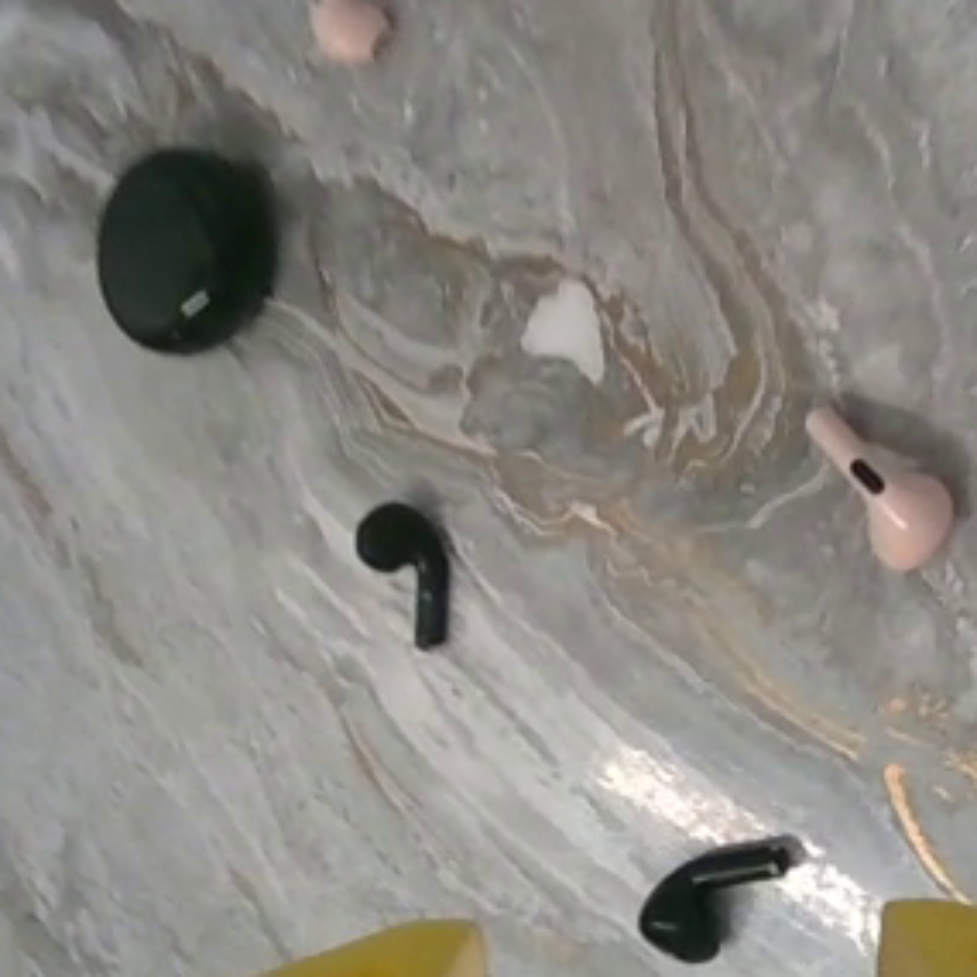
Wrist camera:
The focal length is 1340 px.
On a mirror-reversed display of this view, which side of the round black disc would the pale pink earbud at column 910, row 505 show up on, right or left?
a) left
b) right
a)
Scanning the image left to right, which of the pale pink earbud at column 910, row 505 or the round black disc would the arm reach last?
a) the pale pink earbud
b) the round black disc
a)
